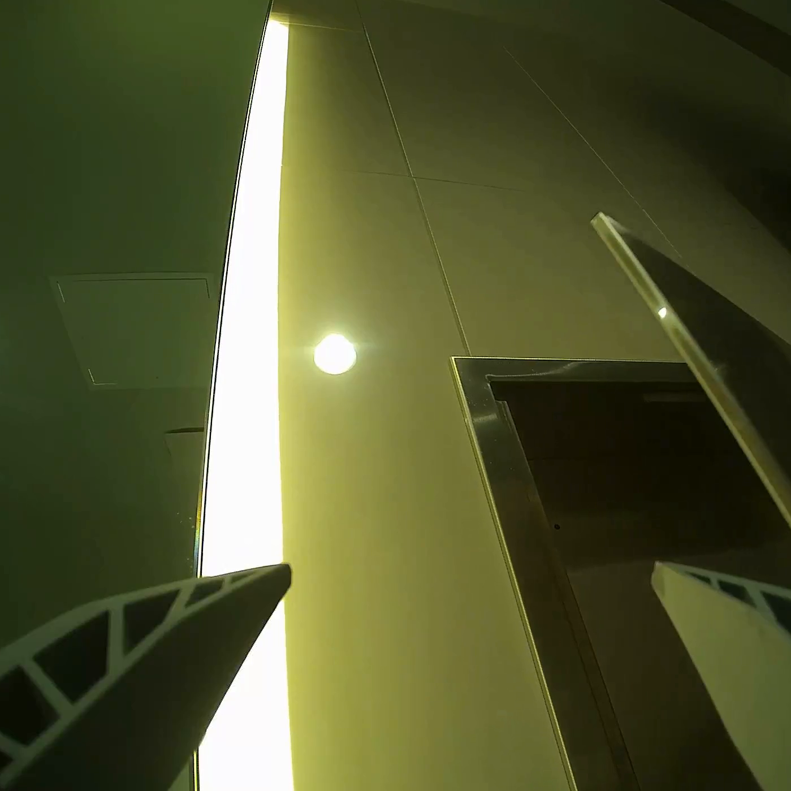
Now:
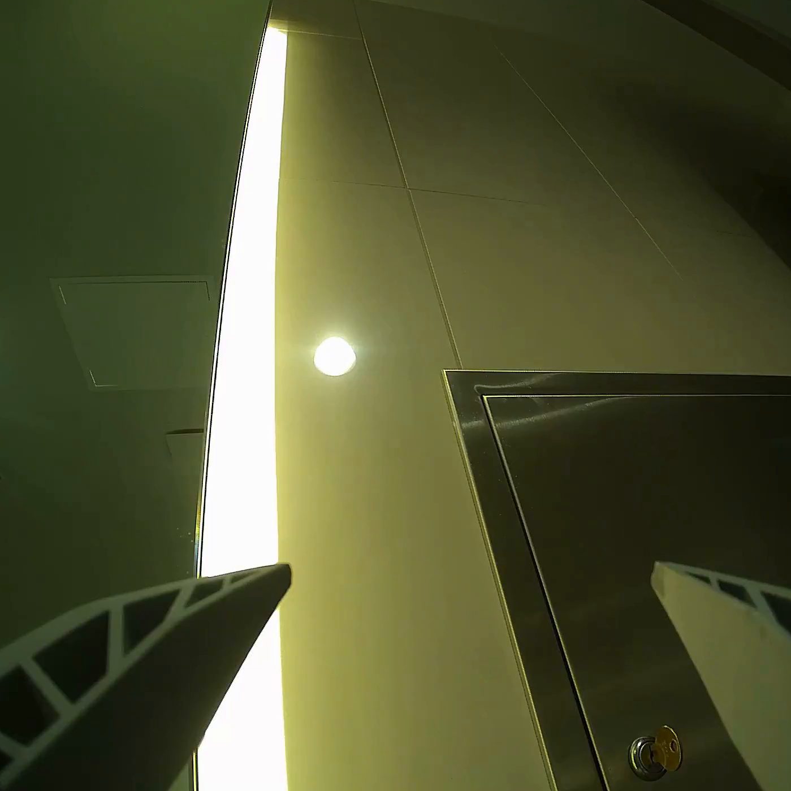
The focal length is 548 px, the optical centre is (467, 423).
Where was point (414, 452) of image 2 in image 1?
[423, 442]
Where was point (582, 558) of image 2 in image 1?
[597, 550]
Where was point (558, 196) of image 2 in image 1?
[564, 188]
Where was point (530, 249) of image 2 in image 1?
[536, 239]
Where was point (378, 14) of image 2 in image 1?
[379, 10]
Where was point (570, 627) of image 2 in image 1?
[586, 621]
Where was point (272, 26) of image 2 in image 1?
[273, 19]
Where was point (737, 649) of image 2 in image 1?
on the gripper
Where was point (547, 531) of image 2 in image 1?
[560, 523]
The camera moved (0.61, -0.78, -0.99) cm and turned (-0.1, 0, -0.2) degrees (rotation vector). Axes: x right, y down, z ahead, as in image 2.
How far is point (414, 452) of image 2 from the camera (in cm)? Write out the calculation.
In image 1: (423, 442)
Lens distortion: small
Corrected for the turn = (423, 442) rotated by (0.1, 0, 0.2) degrees = (423, 441)
Parallax in y = 441 - 452 = -11 px
Pixels from centre = 441 - 423 = 18 px
Depth = (focal length × move down - pixels from centre × move ahead) / parallax = (548 × (-0.78) - 18 × (-0.99)) / (-11) = (-427.44 - (-17.82)) / (-11) = -409.62 / (-11) = 37.2 cm
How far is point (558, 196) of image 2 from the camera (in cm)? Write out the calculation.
In image 1: (564, 188)
Lens distortion: small
Corrected for the turn = (564, 188) rotated by (0.1, 0, 0.2) degrees = (565, 187)
Parallax in y = 187 - 196 = -9 px, too small to triangulate
Estimated depth ≈ 67.5 cm
